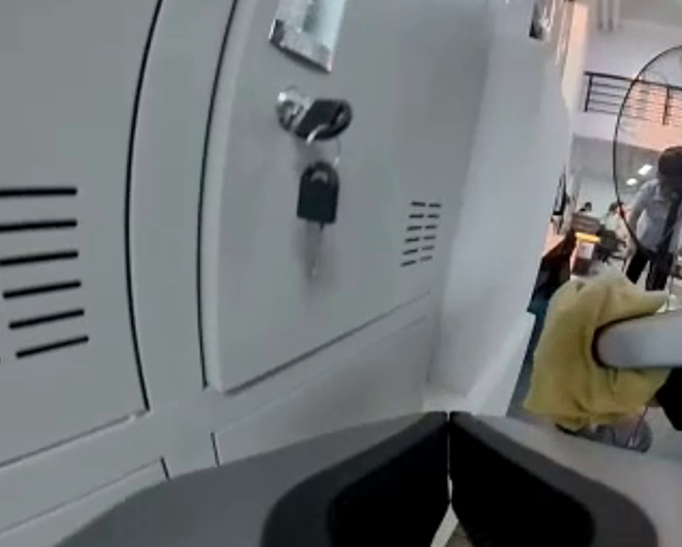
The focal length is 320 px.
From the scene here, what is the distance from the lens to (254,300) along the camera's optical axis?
17.3 centimetres

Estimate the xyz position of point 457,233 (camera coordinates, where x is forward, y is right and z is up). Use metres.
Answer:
(0.380, 0.141, 0.050)

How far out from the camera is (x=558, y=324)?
0.149 m

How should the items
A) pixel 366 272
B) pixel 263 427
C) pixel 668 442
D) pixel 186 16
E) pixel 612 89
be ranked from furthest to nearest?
pixel 612 89
pixel 668 442
pixel 366 272
pixel 263 427
pixel 186 16

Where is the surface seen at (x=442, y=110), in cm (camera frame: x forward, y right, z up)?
(26.8, 8.6, 15.1)

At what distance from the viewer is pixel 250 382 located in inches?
7.74

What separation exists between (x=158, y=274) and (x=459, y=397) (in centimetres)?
43.5

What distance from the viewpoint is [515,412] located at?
1115 millimetres

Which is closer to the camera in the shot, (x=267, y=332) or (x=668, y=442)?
(x=267, y=332)

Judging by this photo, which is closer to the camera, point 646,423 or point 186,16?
point 186,16

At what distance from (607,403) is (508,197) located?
0.283m

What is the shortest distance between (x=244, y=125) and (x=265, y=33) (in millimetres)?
43

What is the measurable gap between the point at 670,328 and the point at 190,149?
0.789 ft

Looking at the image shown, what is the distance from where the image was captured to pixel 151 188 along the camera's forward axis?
0.423 ft

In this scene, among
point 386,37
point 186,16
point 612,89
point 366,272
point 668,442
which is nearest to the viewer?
point 186,16

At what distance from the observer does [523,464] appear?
64mm

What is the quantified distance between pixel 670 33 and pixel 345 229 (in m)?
6.744

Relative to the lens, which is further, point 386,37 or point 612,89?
point 612,89

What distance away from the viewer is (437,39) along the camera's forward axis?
226 millimetres

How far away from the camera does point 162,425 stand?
158 millimetres

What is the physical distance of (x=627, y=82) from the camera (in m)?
3.458

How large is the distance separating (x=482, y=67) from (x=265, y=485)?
16.07 inches

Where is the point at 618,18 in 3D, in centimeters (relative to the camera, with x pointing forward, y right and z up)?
(314.6, 423.9, 433.9)
